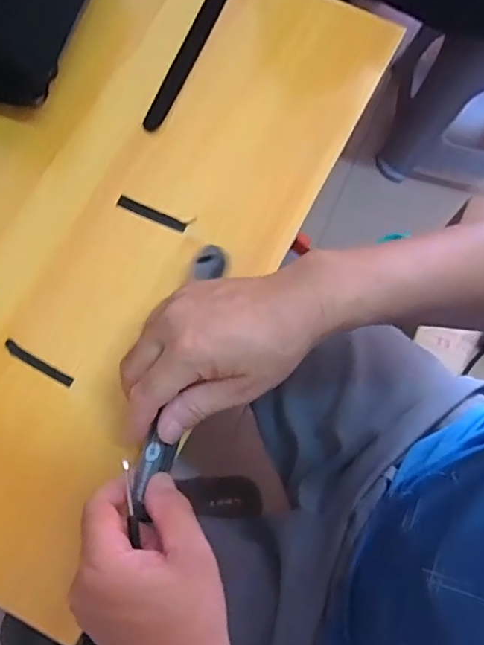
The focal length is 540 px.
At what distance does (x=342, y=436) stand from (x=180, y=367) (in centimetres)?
23.6

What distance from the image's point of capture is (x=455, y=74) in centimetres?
92.6

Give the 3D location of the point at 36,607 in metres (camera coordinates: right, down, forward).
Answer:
(-0.133, 0.184, 0.316)

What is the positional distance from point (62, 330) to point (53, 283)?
41 millimetres

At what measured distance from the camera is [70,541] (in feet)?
1.12

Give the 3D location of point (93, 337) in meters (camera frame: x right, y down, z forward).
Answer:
(-0.118, 0.015, 0.413)

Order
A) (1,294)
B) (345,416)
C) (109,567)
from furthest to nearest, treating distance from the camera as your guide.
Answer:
(345,416)
(1,294)
(109,567)

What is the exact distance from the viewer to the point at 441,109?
3.224 ft

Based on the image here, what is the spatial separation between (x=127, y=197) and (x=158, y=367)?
0.663 feet

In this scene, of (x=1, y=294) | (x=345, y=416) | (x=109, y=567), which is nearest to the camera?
(x=109, y=567)

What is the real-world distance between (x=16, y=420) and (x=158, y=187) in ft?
0.74

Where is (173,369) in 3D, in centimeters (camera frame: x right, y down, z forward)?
(-4.3, 3.0, 31.4)

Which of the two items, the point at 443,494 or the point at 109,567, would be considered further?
the point at 443,494

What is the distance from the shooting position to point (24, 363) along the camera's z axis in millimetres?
397

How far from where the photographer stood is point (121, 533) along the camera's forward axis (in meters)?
0.29

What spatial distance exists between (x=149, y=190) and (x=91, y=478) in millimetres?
245

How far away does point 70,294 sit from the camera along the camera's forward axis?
1.393ft

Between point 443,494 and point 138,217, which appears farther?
point 138,217

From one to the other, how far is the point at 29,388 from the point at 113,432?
73mm

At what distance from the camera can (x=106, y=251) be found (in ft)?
1.45

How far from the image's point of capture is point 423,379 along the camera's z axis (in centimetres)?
52.8

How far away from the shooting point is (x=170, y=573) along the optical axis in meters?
0.28

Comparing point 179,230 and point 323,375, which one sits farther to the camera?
point 323,375
